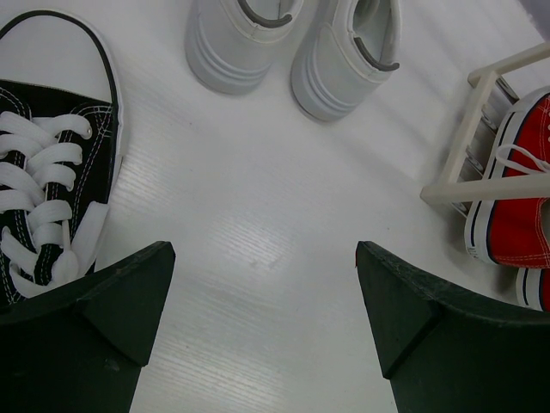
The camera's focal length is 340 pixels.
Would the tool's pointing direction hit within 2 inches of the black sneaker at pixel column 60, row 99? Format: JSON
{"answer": false}
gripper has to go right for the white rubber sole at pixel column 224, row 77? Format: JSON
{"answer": false}
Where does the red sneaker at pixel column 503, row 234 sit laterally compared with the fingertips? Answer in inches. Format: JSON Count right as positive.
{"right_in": 9.1}
